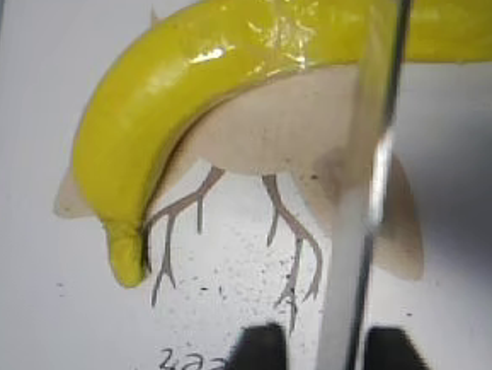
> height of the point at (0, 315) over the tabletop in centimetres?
0.0
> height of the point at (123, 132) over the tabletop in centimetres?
3.8
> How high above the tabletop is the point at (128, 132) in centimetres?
3.8
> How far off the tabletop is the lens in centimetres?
30.7
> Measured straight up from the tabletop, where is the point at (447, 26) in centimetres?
3.7
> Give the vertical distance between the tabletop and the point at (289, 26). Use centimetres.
3.8
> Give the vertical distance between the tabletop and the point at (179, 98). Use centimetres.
3.8
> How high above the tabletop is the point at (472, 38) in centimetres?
3.5
